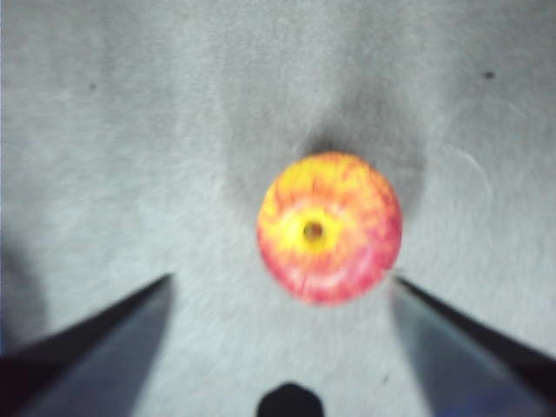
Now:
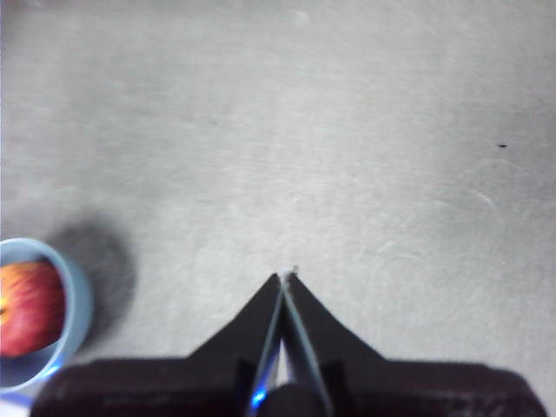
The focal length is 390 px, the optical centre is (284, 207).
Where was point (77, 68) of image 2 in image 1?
out of view
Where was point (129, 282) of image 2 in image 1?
[39, 309]
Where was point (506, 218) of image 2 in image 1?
[493, 180]
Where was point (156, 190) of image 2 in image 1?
[41, 191]
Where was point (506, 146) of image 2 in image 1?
[492, 75]
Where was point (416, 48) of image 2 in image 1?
out of view
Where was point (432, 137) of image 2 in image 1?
[389, 74]
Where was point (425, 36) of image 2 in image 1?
out of view
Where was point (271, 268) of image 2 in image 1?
[203, 275]
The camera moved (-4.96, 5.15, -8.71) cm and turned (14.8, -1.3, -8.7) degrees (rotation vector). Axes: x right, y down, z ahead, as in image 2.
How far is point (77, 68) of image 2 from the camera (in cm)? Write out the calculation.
Same point in image 1: out of view, so can't triangulate
Depth: about 41.8 cm
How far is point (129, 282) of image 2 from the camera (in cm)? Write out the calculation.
Same point in image 1: (39, 309)
Lens distortion: small
Corrected for the turn = (39, 309) rotated by (-14.8, 1.3, 8.7) degrees = (7, 381)
Shift in x = 7 - 129 = -122 px
Pixels from centre = 7 - 284 = -277 px
Depth = (focal length * move right - pixels from centre * move ahead) / shift = (390 * (-4.96) - (-277) * (-8.71)) / (-122) = (-1934.4 - 2412.67) / (-122) = -4347.07 / (-122) = 35.6 cm
